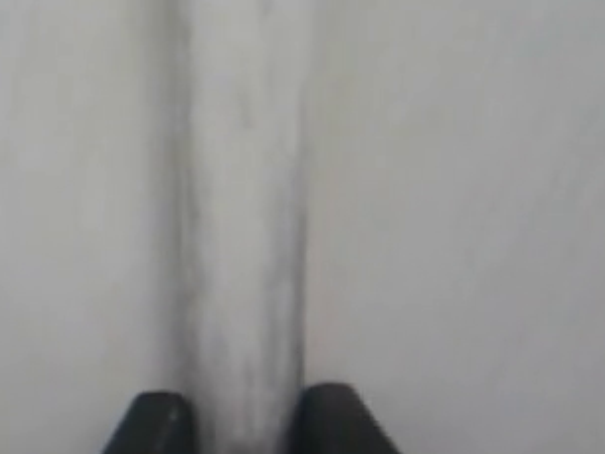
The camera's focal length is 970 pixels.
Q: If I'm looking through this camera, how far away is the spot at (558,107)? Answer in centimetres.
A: 10.7
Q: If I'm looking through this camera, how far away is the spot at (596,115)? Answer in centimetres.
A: 10.6
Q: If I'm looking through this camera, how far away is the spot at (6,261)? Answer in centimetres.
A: 13.4
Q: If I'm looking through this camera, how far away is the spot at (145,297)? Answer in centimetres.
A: 13.0
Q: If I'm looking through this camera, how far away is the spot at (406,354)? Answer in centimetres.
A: 12.3
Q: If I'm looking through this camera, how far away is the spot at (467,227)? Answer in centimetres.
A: 11.5
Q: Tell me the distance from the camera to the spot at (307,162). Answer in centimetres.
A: 11.2
